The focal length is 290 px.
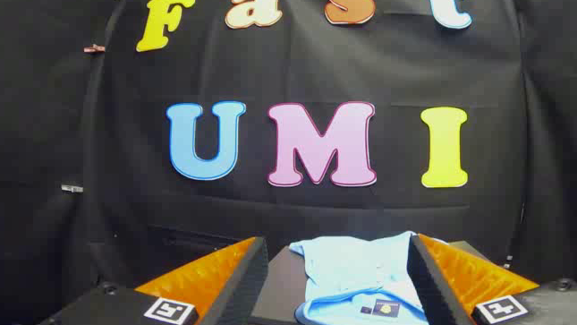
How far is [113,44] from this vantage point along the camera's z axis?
1.149 meters

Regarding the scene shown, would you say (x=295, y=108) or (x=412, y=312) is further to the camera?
(x=295, y=108)

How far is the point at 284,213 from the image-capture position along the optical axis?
0.953 metres

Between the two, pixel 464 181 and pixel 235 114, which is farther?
pixel 235 114

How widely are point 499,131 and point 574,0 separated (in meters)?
0.624

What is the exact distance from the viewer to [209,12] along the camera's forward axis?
41.14 inches

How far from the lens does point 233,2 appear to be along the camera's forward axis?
3.364ft

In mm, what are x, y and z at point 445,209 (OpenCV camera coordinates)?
(489, 191, 836)

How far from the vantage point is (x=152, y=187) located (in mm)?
1049

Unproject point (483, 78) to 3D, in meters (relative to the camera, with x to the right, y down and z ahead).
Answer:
(0.668, -0.318, 0.809)

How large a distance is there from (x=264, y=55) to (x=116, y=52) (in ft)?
2.558

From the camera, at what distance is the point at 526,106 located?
76.9 centimetres

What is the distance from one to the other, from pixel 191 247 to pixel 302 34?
86.2 cm

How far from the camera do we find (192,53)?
1045 millimetres

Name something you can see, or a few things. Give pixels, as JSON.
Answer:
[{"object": "blue shirt", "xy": [352, 288]}]

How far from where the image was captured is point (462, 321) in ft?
0.221

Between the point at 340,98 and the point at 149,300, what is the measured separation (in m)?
0.917

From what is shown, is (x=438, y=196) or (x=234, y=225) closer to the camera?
(x=438, y=196)
